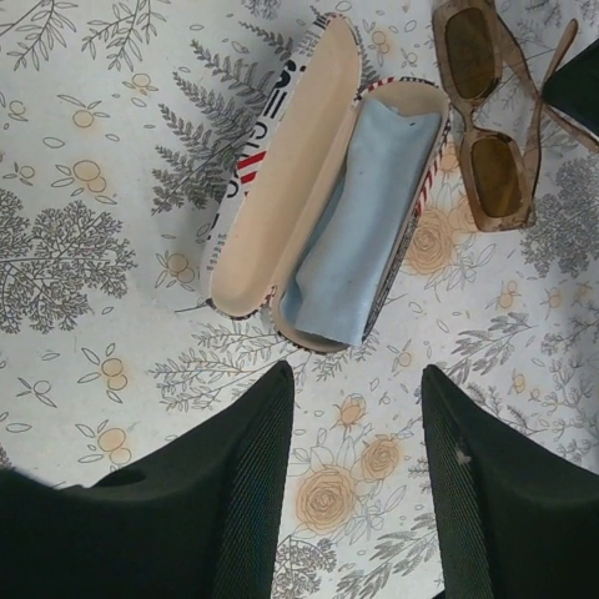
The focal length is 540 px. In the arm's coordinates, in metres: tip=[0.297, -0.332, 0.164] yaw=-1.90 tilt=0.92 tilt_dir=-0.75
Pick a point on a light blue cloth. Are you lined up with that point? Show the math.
Light blue cloth: at (326, 306)
Where the gripper would land if it went straight down: (224, 324)
Offset right in the picture: about 0.042 m
Offset up in the picture: about 0.011 m
Picture right, in the arm's axes = (cos(yaw), sin(yaw)) = (cos(-1.90), sin(-1.90)) = (-0.323, -0.946)
Picture up, in the arm's axes = (-sin(yaw), cos(yaw)) = (0.946, -0.323)
Move = offset right * picture right + offset up * picture up = 0.042 * (-0.323, -0.946) + 0.011 * (0.946, -0.323) = (-0.003, -0.043) m
New position = tip + move = (0.297, -0.332) + (-0.003, -0.043) = (0.294, -0.375) m
Distance to move = sqrt((-0.003)^2 + (-0.043)^2) = 0.043 m
Lined up (within 0.02 m)? 0.043 >= 0.02, so no
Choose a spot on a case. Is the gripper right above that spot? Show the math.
Case: at (285, 177)
Where the gripper would land if it went straight down: (224, 324)
Offset right in the picture: about 0.032 m
Offset up in the picture: about 0.080 m
Picture right, in the arm's axes = (cos(yaw), sin(yaw)) = (cos(-1.90), sin(-1.90)) = (-0.323, -0.946)
Picture up, in the arm's axes = (-sin(yaw), cos(yaw)) = (0.946, -0.323)
Move = offset right * picture right + offset up * picture up = 0.032 * (-0.323, -0.946) + 0.080 * (0.946, -0.323) = (0.065, -0.056) m
New position = tip + move = (0.297, -0.332) + (0.065, -0.056) = (0.362, -0.388) m
Distance to move = sqrt(0.065^2 + (-0.056)^2) = 0.086 m
Lined up (within 0.02 m)? 0.086 >= 0.02, so no
